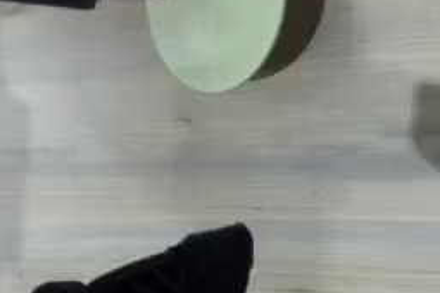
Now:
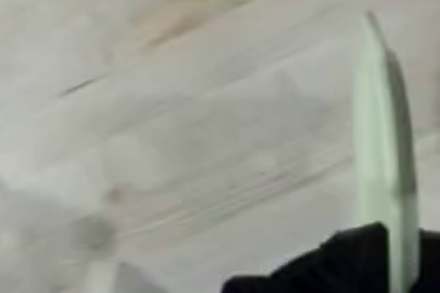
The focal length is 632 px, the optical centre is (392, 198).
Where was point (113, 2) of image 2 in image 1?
out of view
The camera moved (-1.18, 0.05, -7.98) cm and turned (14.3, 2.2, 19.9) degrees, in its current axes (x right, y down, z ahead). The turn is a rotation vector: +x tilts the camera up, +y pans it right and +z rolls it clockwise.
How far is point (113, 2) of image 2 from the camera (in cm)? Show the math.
Match in image 1: out of view, so can't triangulate
Depth by eye ≈ 45.9 cm
